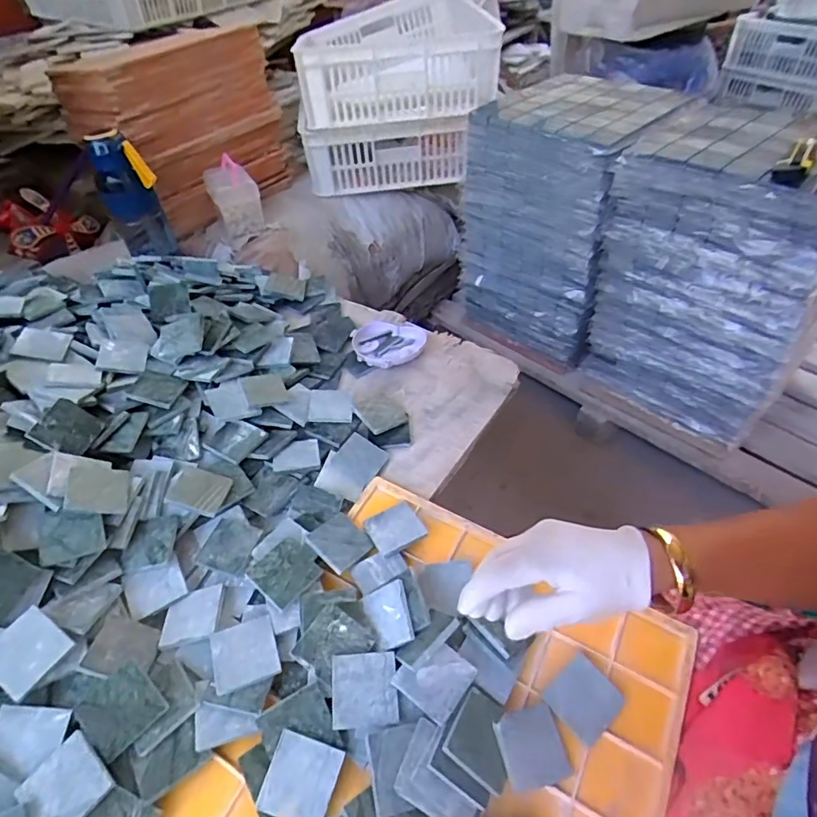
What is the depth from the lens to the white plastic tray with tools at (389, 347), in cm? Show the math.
Opposite edges: (351, 338), (426, 343)
Physical span across the line of sight ≈ 10.2 cm
Span in the image = √((426 − 351)² + (343 − 338)²) = 75 px
Focal length ≈ 510 px
Depth = focal length × physical span / span in the image = 510 × 10.2 / 75 = 69.4 cm
